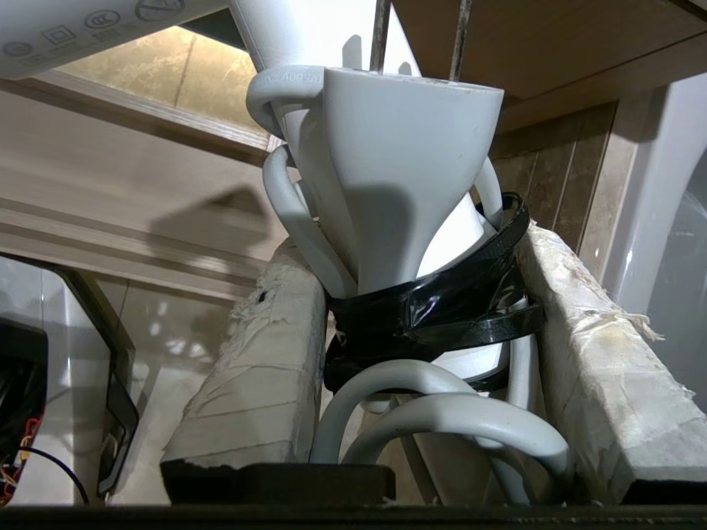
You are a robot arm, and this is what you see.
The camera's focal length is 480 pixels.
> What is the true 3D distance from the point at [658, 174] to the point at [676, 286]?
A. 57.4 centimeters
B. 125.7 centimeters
A. 57.4 centimeters
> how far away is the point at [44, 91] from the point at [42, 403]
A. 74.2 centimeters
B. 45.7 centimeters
B. 45.7 centimeters
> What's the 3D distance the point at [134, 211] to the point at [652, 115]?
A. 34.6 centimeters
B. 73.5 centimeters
B. 73.5 centimeters
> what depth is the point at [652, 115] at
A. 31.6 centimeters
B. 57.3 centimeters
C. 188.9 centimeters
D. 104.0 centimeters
B. 57.3 centimeters
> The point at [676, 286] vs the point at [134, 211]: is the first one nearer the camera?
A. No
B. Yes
A. No
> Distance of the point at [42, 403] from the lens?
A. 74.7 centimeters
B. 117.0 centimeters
A. 74.7 centimeters
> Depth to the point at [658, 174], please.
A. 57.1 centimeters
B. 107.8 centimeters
A. 57.1 centimeters
